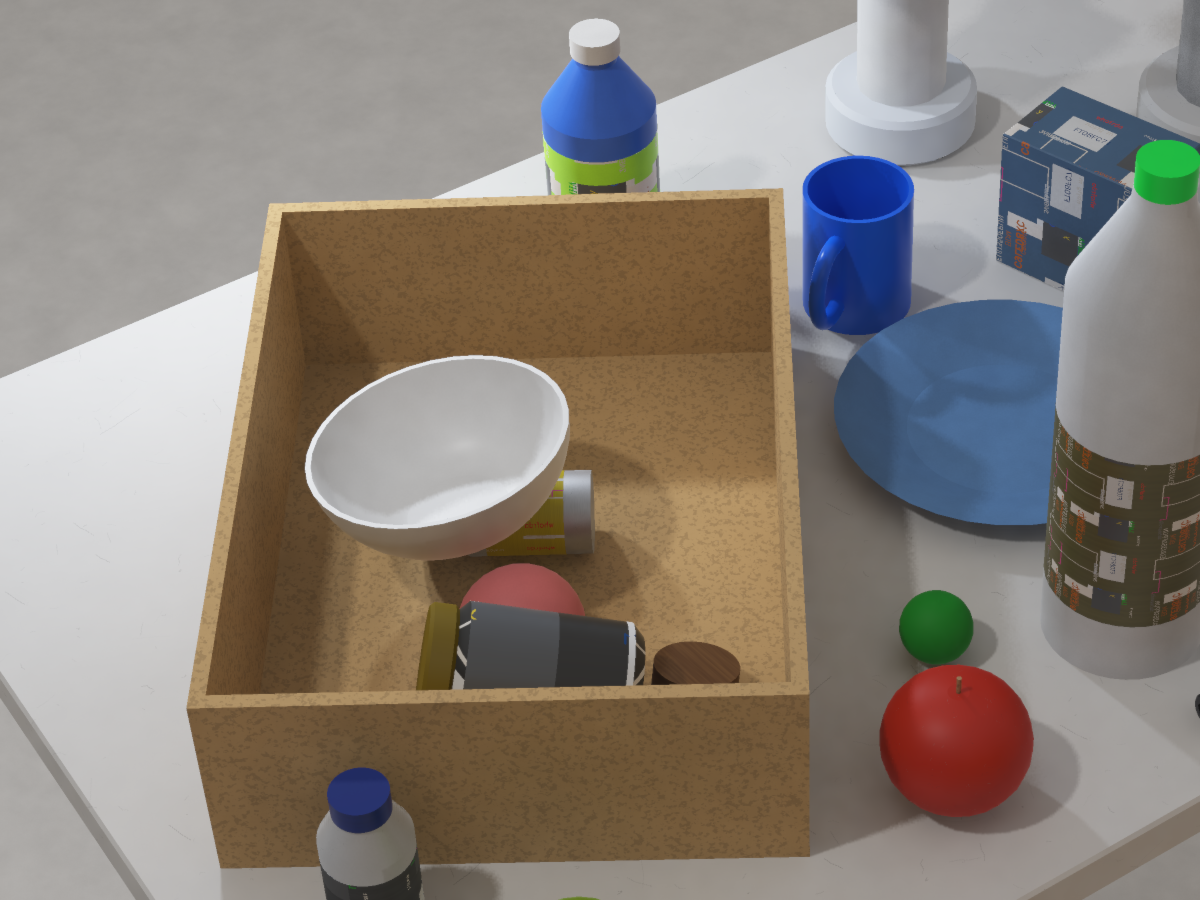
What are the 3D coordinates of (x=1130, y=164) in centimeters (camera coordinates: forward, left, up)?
(171.5, -31.4, 16.9)

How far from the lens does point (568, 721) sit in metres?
1.40

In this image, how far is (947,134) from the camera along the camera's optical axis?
1876mm

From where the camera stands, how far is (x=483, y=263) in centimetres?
170.9

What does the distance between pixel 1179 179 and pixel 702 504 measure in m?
0.40

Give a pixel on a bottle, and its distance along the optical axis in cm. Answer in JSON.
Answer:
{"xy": [1130, 435], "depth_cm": 142.7}

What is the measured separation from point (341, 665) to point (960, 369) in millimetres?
422

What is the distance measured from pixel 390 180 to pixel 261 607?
1598 mm

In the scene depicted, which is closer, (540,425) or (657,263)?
(540,425)

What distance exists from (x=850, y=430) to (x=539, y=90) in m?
1.63

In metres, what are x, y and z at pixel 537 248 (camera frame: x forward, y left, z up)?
(1.701, 0.037, 0.118)

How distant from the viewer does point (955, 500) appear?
1.63 metres

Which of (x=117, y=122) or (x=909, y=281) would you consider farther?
(x=117, y=122)

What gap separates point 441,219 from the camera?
5.536 ft

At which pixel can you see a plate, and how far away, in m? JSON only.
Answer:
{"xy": [958, 409], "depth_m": 1.703}

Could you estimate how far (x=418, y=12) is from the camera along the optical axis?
3366mm

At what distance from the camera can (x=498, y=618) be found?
1.45 meters

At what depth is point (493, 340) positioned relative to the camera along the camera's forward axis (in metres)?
1.75

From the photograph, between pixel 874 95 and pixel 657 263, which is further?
pixel 874 95
